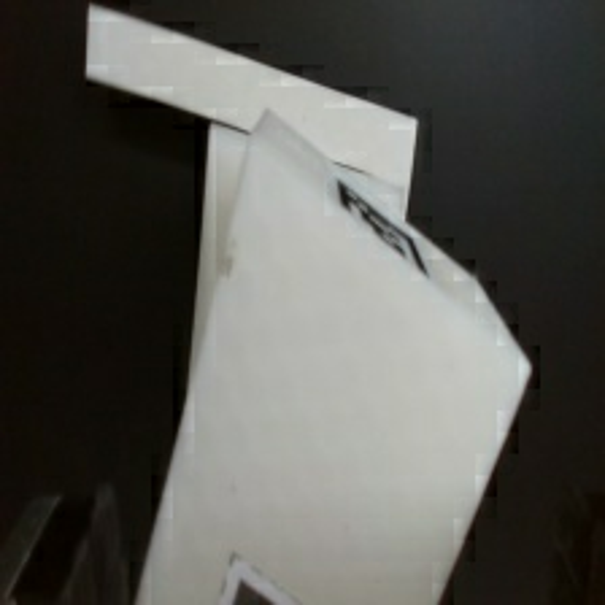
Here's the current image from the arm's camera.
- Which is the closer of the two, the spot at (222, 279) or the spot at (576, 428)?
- The spot at (222, 279) is the nearer one.
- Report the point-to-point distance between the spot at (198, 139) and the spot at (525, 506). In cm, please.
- It's about 25.3 centimetres.
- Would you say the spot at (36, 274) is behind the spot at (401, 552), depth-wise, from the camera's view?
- Yes
